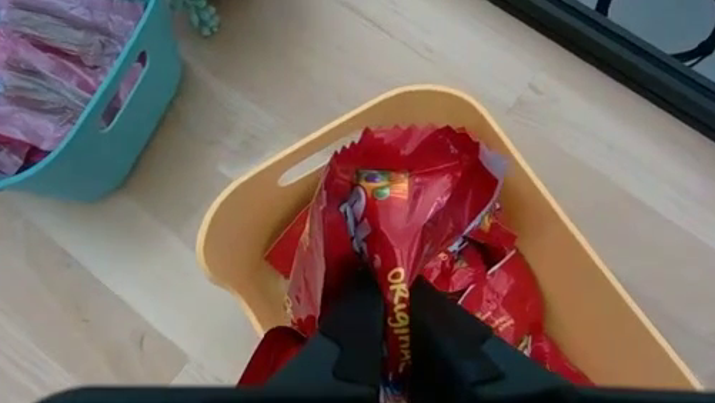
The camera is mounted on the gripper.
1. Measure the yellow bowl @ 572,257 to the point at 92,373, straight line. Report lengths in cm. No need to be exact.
26 cm
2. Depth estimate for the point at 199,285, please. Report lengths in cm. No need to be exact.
27 cm
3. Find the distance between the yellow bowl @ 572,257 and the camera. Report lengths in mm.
206 mm
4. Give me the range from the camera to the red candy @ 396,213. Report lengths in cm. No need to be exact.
9 cm
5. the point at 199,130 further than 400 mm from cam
No
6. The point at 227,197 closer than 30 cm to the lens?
Yes
